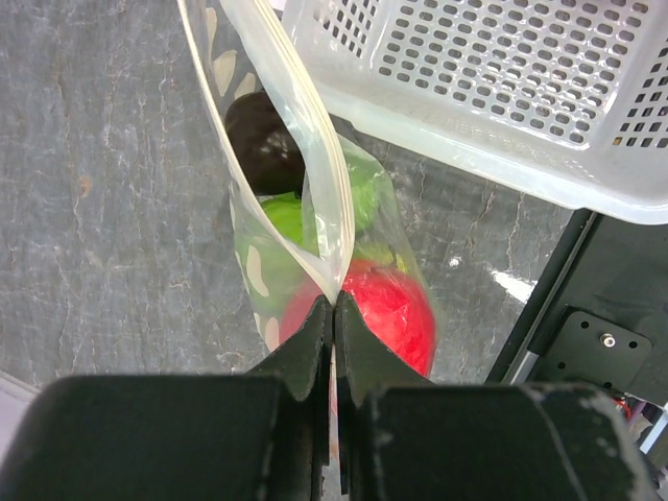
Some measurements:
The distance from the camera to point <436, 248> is 0.357 metres.
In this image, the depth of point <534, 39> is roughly 0.307 metres.
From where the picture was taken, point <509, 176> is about 0.235 metres away.
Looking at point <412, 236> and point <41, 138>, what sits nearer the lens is point <412, 236>.
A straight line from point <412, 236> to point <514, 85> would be 0.143 metres long.
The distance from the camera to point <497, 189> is 0.338 metres.
